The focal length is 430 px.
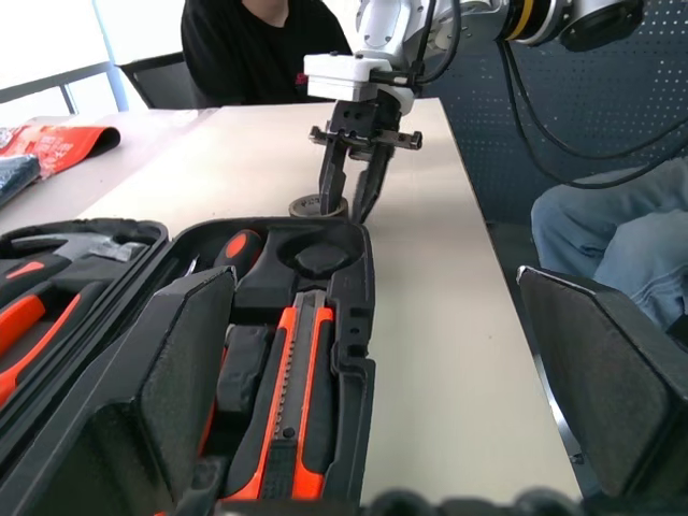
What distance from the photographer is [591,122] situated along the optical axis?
0.970 meters

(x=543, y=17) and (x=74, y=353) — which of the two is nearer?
(x=74, y=353)

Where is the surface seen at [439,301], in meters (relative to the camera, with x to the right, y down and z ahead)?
(0.059, 0.026, 0.266)

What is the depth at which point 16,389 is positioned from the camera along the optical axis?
189 mm

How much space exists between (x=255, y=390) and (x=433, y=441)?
8.4 centimetres

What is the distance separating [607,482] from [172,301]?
0.079 meters

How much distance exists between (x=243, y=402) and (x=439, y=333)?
0.114 meters

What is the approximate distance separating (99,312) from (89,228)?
0.128m

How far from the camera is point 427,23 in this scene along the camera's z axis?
29.1 cm

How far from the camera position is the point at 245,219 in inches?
12.61

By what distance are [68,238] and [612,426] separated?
361mm

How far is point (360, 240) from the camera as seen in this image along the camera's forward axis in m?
0.290

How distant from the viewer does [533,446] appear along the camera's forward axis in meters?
0.181

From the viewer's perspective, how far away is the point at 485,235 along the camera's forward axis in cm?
33.1

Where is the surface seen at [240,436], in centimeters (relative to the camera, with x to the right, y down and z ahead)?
(-4.6, 7.8, 18.7)

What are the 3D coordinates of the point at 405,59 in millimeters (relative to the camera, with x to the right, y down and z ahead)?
(44, -145, 305)

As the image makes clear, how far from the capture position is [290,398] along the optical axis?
193mm

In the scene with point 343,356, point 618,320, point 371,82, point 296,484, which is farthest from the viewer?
point 371,82

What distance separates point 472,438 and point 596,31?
327 mm

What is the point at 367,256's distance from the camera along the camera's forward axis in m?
0.267

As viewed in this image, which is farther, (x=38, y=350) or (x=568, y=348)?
(x=38, y=350)

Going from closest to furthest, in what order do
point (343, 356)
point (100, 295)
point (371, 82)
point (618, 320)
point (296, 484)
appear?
point (618, 320), point (296, 484), point (343, 356), point (100, 295), point (371, 82)
